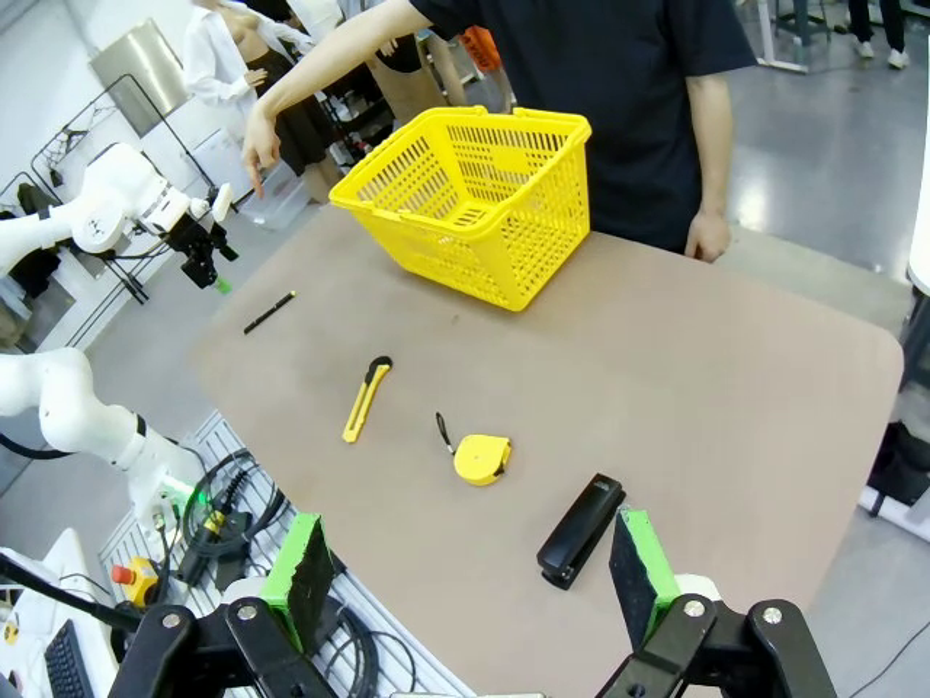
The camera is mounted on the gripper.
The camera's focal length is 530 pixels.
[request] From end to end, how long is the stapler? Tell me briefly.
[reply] Roughly 12.1 centimeters.
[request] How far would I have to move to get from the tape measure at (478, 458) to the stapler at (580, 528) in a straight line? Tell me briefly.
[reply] About 15.9 centimeters, straight-line.
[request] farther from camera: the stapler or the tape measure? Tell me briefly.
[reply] The tape measure is the farther one.
